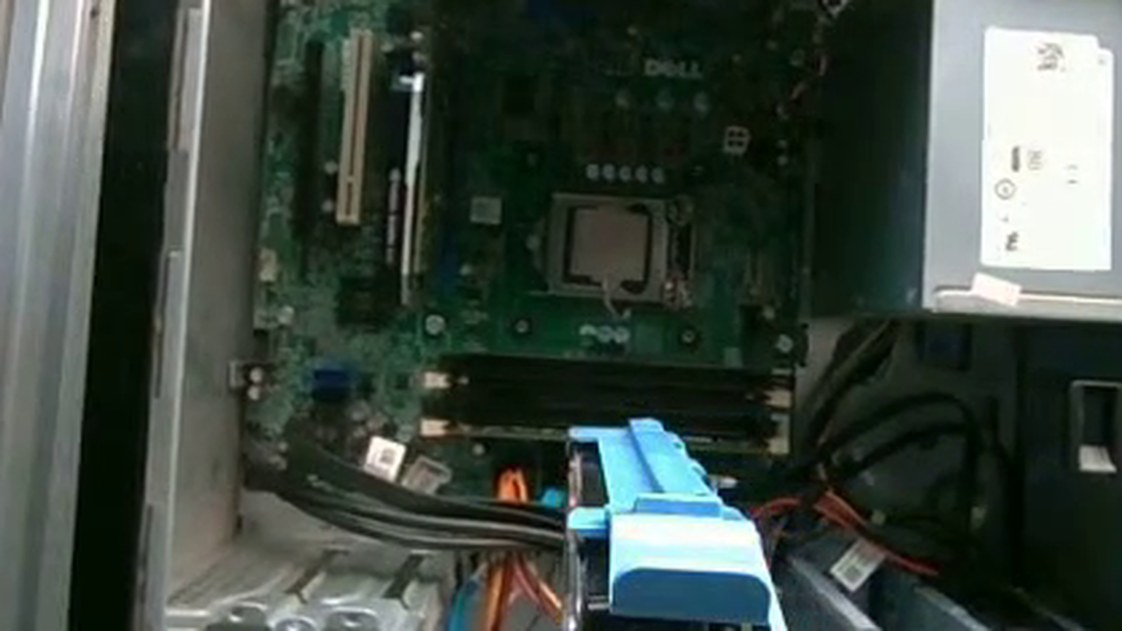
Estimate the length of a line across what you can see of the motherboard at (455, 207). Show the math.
True size ~ 24.4 cm
Edge pixels: (264, 198), (805, 224)
Size in pixels = sqrt((805 - 264)**2 + (224 - 198)**2) = 542 px
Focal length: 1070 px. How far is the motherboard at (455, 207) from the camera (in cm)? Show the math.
Distance from the camera = focal length * true size / size in pixels = 1070 * 24.4 / 542 = 48.2 cm
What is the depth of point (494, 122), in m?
0.481
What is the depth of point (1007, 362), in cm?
49.4
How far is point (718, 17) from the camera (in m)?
0.487
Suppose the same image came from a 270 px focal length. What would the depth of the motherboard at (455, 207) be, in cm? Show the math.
Distance from the camera = focal length * true size / size in pixels = 270 * 24.4 / 542 = 12.2 cm
